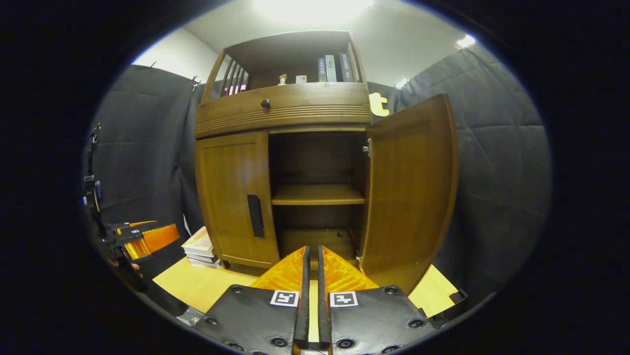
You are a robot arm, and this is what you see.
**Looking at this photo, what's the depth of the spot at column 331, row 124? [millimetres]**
The depth is 407 mm.

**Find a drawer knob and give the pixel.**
column 266, row 103

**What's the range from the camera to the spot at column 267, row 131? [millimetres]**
The spot at column 267, row 131 sits about 412 mm away.

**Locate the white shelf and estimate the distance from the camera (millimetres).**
There isn't a white shelf in this view.

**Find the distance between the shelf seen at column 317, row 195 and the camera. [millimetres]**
The camera is 517 mm from the shelf seen at column 317, row 195.

